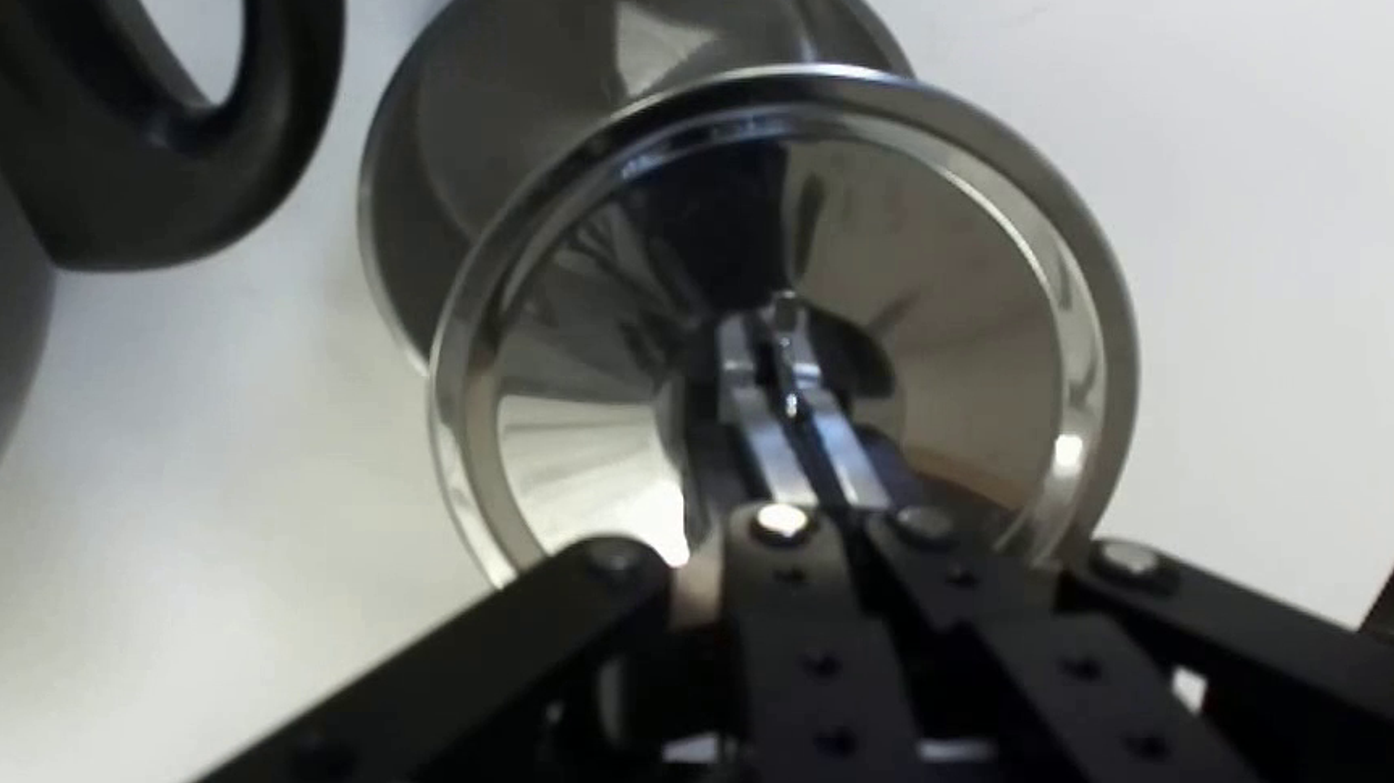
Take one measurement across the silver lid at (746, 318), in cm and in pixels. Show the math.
True size ≈ 10.1 cm
Edge pixels: (439, 332), (1128, 302)
Size in pixels = √((1128 - 439)² + (332 - 302)²) = 690 px
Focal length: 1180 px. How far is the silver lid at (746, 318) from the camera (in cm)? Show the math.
Distance = focal length × true size / size in pixels = 1180 × 10.1 / 690 = 17.3 cm
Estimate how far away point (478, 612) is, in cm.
11.2
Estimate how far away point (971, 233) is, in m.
0.171
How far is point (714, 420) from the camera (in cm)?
17.0
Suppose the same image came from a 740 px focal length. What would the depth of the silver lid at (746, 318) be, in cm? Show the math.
Distance = focal length × true size / size in pixels = 740 × 10.1 / 690 = 10.8 cm
